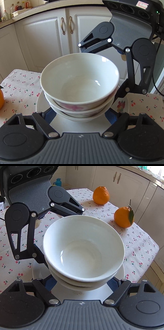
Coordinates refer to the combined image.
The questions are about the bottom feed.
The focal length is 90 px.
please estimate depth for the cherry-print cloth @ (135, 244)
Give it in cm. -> 29.6
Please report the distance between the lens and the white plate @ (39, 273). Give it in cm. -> 18.0
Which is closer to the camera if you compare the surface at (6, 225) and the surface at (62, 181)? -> surface at (6, 225)
